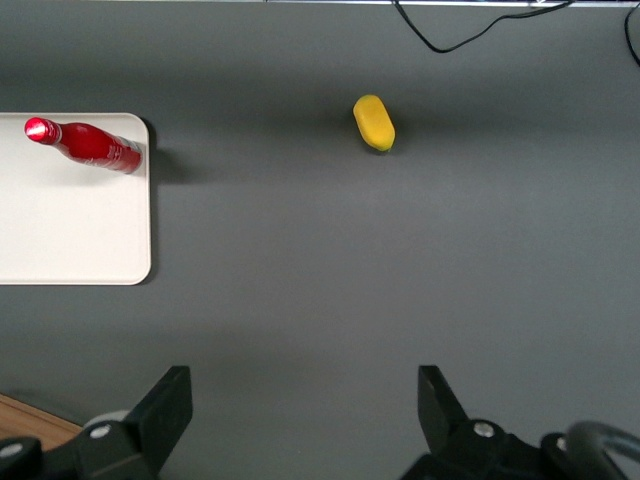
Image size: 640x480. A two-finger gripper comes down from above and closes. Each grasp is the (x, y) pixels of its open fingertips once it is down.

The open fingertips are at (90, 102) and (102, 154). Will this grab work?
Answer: No

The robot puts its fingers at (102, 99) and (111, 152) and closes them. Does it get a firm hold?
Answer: No

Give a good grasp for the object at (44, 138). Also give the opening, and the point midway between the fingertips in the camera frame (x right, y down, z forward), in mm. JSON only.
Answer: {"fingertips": [[54, 105], [68, 161]], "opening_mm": 67, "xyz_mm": [-312, -126, 452]}

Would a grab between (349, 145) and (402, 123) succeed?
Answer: Yes

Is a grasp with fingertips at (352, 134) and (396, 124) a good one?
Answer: Yes

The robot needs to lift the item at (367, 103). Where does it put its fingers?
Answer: [[353, 136], [391, 117]]

